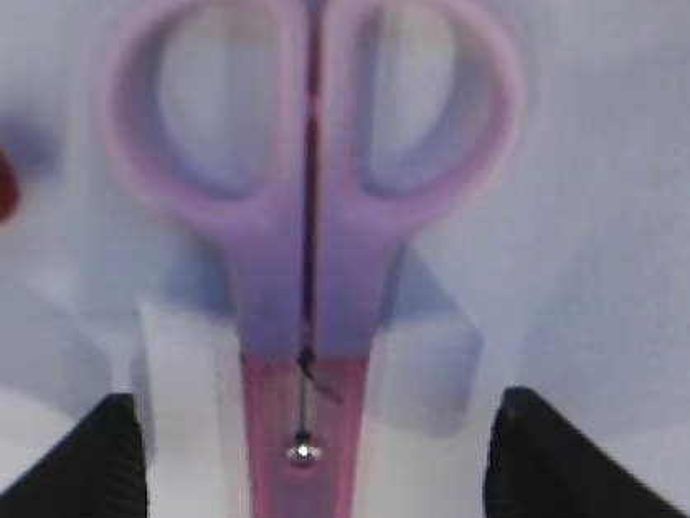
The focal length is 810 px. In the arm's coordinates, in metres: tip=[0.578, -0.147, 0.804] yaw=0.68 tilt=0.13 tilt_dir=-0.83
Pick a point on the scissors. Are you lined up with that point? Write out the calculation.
Scissors: at (311, 243)
Going straight down, the gripper lands at: (312, 407)
Error right in the image ≈ 0.000 m
Error up in the image ≈ 0.027 m
Image right, in the arm's axes = (cos(yaw), sin(yaw)) = (cos(0.68), sin(0.68)) = (0.778, 0.629)
Image up, in the arm's axes = (-sin(yaw), cos(yaw)) = (-0.629, 0.778)
Move = error right · image right + error up · image up = 0.000 · (0.778, 0.629) + 0.027 · (-0.629, 0.778) = (-0.017, 0.021) m
Goal = tip + move = (0.578, -0.147) + (-0.017, 0.021) = (0.561, -0.126) m
Length of the move = √((-0.017)² + 0.021²) = 0.027 m
Lined up (within 0.02 m)? 0.027 ≥ 0.02, so no
